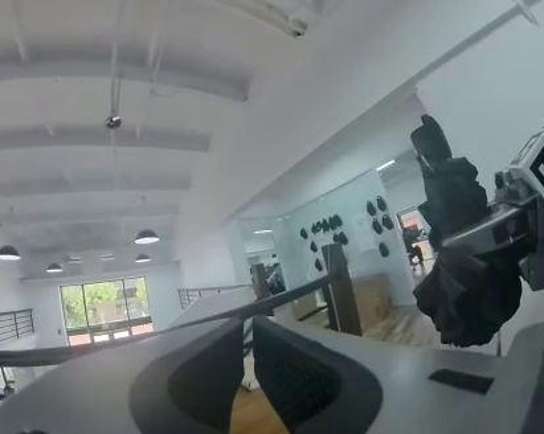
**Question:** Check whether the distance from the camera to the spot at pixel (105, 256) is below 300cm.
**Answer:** no

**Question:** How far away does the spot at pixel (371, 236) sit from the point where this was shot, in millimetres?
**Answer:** 3253

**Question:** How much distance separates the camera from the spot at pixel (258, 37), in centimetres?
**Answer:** 181.5

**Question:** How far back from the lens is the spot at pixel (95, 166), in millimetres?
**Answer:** 2878

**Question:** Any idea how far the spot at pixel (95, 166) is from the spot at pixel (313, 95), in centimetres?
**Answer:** 389.6

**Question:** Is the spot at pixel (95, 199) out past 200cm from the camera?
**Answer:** yes

